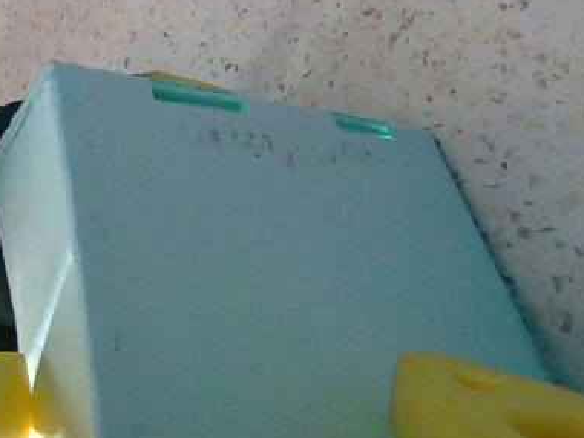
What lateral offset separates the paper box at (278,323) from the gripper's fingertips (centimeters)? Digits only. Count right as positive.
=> +1.1
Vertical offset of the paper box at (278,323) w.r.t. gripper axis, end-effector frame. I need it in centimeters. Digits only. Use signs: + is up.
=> +0.6
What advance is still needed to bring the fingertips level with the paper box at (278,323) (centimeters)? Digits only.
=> 0.7
